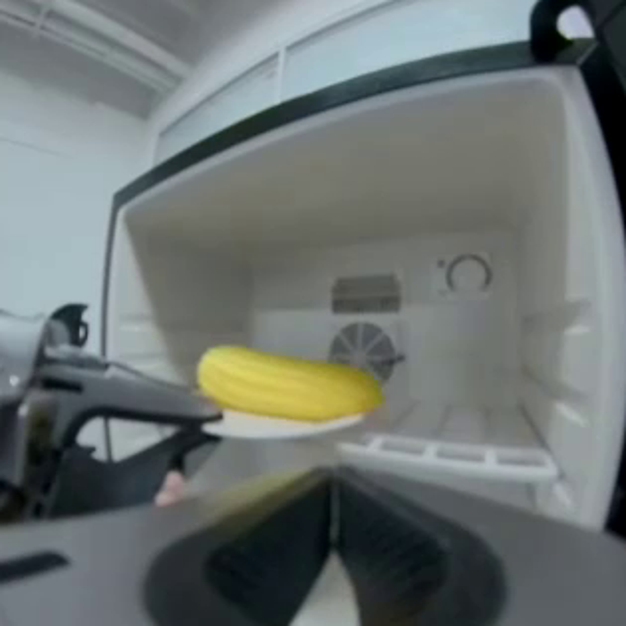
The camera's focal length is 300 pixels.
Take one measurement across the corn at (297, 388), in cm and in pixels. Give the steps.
Actual size ≈ 14.7 cm
Edge pixels: (198, 372), (382, 403)
Size in pixels = √((382 − 198)² + (403 − 372)²) = 187 px
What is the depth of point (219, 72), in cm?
128.2
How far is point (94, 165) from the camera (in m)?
1.474
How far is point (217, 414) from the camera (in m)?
0.172
